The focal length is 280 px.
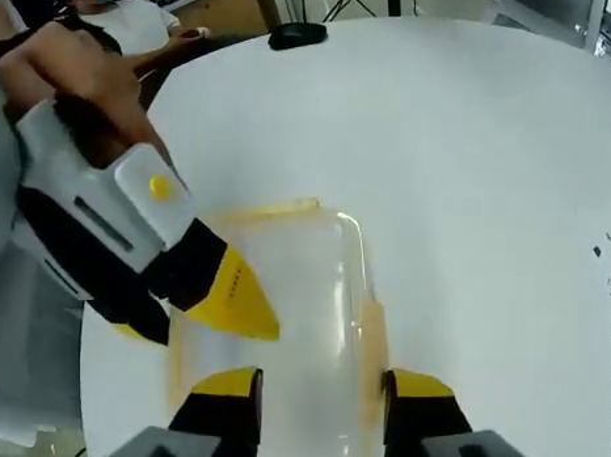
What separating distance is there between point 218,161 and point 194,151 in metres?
0.050

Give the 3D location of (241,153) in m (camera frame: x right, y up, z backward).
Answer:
(-0.072, 0.084, -0.297)

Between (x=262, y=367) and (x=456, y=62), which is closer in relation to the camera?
(x=262, y=367)

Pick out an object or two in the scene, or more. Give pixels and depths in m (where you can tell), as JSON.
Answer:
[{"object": "seated person", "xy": [139, 28]}, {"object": "container", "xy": [290, 334], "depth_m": 0.199}]

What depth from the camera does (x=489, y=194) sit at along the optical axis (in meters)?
0.209

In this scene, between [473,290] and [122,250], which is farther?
[473,290]

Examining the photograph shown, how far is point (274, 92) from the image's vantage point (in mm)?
339

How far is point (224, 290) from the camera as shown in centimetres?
9.3

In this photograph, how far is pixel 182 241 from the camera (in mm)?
85

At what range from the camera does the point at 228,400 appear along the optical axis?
7.3 centimetres

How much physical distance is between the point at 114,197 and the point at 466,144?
0.288 m

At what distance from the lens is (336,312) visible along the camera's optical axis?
0.654 ft

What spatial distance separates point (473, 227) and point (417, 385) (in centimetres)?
16.7

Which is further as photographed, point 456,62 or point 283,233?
point 456,62

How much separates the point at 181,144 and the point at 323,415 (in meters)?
0.353

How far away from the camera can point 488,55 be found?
0.993 ft

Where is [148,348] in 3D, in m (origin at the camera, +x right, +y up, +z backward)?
(-0.154, -0.116, -0.219)

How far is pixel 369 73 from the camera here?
1.044ft
